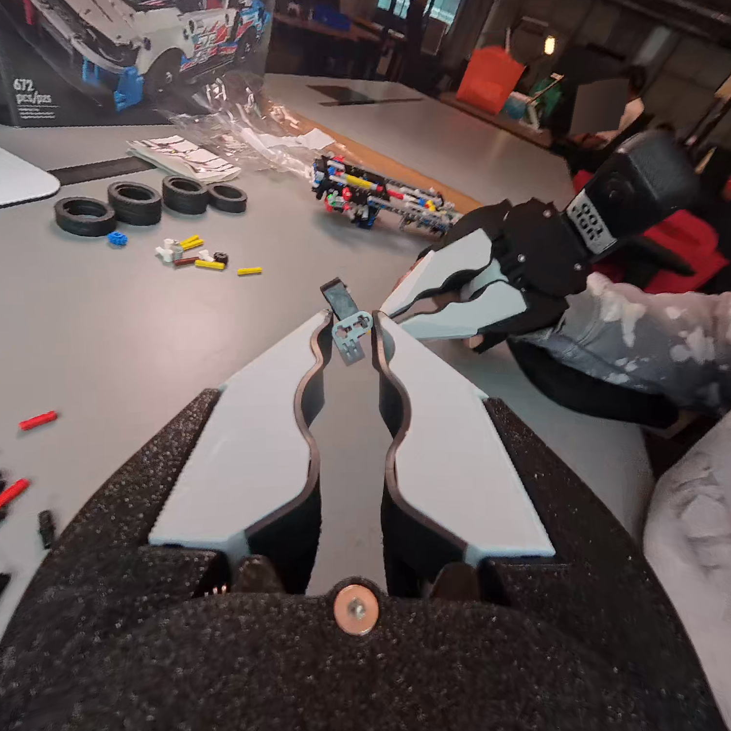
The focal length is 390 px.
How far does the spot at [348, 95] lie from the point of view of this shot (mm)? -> Approximately 998mm.
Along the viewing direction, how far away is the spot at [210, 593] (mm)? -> Approximately 61mm.
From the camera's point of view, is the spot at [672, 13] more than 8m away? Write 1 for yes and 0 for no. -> 0
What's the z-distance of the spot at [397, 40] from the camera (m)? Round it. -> Approximately 3.83m.
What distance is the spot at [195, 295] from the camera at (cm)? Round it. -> Approximately 31cm.
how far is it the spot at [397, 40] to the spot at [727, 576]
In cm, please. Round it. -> Approximately 493cm.
